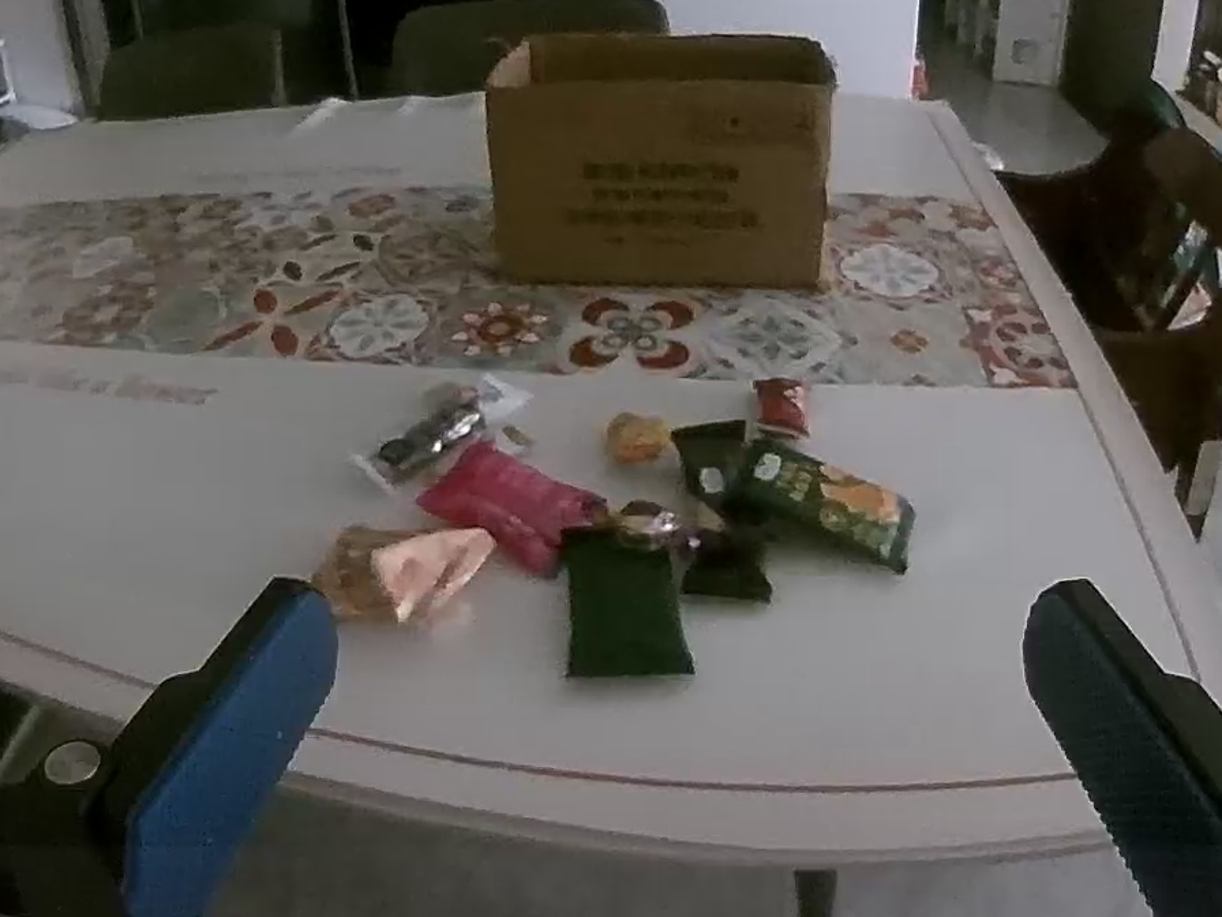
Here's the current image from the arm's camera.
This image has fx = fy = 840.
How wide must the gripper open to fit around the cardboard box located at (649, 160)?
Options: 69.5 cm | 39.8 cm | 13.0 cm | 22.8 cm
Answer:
22.8 cm
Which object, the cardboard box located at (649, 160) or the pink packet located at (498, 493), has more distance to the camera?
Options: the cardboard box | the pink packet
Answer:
the cardboard box
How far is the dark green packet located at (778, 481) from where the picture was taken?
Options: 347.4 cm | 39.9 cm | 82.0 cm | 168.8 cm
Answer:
39.9 cm
